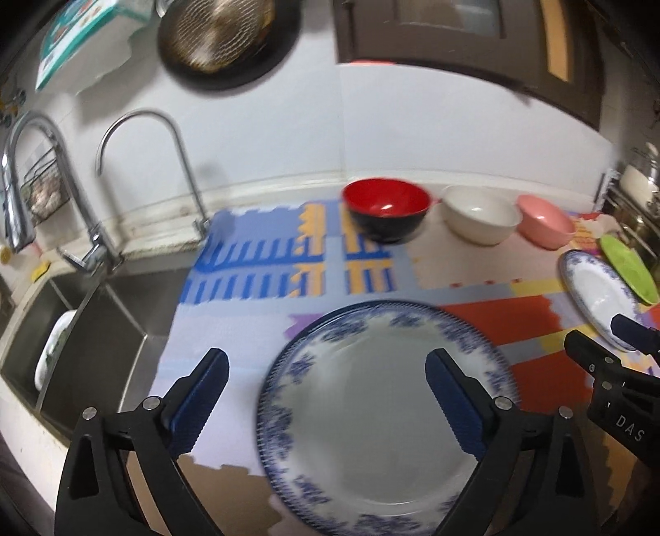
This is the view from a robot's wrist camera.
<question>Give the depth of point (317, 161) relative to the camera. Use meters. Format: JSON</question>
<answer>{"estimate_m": 0.378}</answer>
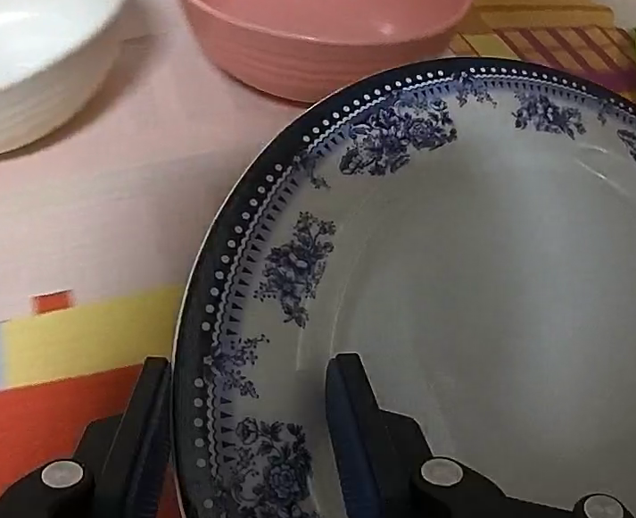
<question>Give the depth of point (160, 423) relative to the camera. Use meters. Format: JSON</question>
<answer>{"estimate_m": 0.097}</answer>
